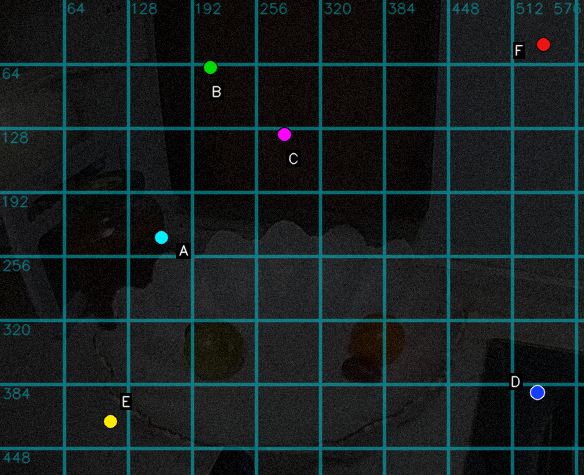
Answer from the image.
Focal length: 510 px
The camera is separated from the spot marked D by 35.6 centimeters.
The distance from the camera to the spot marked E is 38.3 centimeters.
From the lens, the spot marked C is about 45.4 centimeters away.
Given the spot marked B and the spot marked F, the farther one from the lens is the spot marked B.
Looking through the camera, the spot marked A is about 47.4 centimeters away.
